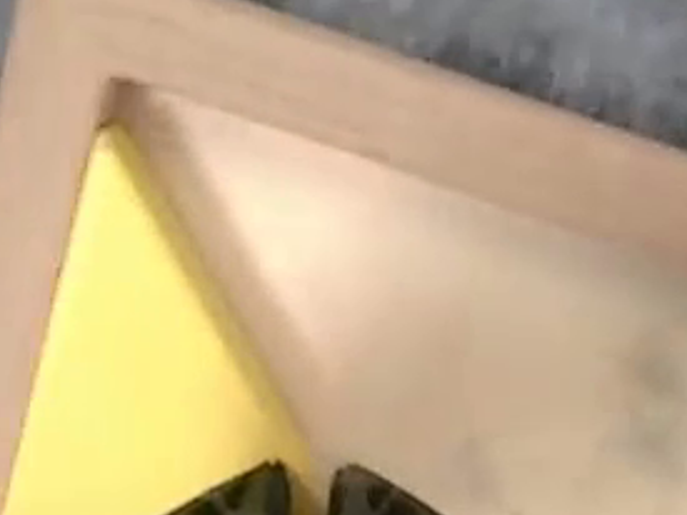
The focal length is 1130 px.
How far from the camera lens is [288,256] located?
124mm

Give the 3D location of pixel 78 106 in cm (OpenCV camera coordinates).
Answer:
(-2.6, -1.5, 11.0)

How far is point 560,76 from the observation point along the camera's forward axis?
0.116m

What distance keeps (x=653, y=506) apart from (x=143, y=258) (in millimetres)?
67

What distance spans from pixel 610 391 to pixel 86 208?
0.062m

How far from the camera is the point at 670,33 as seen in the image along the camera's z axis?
4.52 inches

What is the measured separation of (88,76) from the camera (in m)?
0.109

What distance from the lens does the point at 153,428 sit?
0.121m

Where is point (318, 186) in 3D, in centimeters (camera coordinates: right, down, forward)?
(-0.3, -0.8, 12.2)

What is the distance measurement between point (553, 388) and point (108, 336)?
50mm

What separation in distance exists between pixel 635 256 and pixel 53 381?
64 millimetres

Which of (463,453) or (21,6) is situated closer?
(21,6)

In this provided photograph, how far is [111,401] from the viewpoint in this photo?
0.121 meters

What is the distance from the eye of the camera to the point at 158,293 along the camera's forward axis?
0.381 ft

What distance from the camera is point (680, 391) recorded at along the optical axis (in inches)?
5.07

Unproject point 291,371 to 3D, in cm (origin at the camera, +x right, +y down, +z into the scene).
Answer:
(-0.6, 1.3, 12.9)

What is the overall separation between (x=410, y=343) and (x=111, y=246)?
0.116 feet

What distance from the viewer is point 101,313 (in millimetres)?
117
